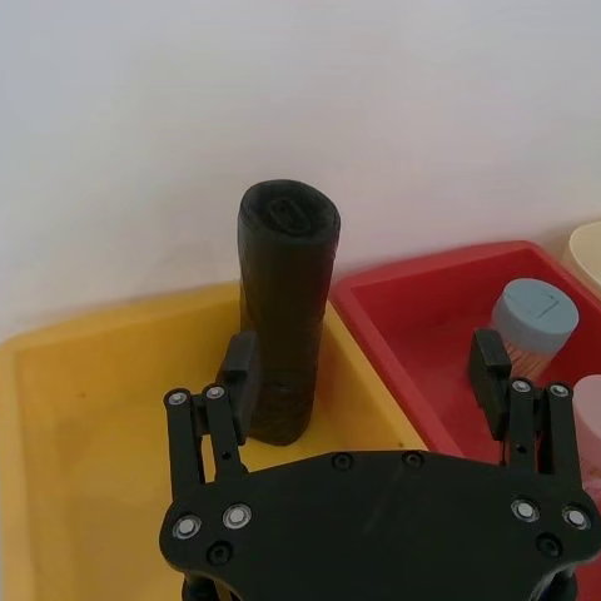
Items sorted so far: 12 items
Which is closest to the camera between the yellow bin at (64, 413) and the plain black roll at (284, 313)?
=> The plain black roll.
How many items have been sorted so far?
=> 12 items
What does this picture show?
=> A black gripper is held over a yellow bin with a black roll standing in it, next to a red bin holding small lidded containers.
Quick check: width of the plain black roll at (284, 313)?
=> 4.2 centimetres.
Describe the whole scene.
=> A black two-fingered gripper reaches over a yellow bin and a red bin set side by side against a pale wall. A black roll stands on end in the yellow bin, and the red bin holds a container with a grey-blue lid and something pale pink. Part of a cream-coloured object shows at the right edge.
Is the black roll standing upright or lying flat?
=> Standing upright
